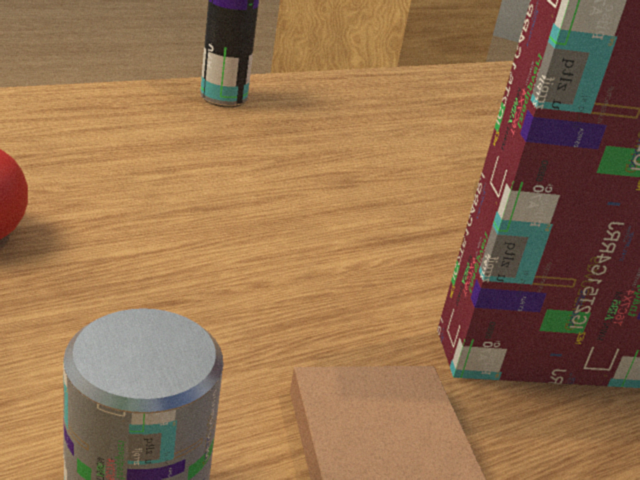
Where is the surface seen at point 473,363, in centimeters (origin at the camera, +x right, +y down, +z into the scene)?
(10.6, 8.6, 58.6)

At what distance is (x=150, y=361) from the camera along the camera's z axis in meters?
0.392

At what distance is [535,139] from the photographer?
49.7 centimetres

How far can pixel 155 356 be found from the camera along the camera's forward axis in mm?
396

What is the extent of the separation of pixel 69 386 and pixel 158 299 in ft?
0.775

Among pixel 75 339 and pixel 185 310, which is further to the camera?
pixel 185 310

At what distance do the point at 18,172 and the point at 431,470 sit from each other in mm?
368

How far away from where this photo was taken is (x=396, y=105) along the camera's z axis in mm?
1017

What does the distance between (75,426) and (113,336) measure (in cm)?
4.5

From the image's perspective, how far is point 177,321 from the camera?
421 millimetres

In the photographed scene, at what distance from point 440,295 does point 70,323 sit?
28.6cm

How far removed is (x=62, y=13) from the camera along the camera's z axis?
10.576ft

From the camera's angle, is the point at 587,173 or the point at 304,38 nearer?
the point at 587,173

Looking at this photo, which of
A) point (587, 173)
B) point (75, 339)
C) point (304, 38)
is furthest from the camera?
point (304, 38)

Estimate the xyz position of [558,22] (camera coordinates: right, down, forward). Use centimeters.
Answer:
(13.1, -12.0, 46.6)

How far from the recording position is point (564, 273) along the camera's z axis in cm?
55.2

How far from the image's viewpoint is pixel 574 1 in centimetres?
45.5

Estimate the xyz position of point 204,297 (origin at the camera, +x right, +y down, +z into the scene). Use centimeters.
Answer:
(-8.6, 4.3, 62.7)

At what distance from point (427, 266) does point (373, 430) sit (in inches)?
9.33

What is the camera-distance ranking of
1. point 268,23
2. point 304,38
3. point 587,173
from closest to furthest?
point 587,173 → point 304,38 → point 268,23

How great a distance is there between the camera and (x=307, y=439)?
501 millimetres

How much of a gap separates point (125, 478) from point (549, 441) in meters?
0.289
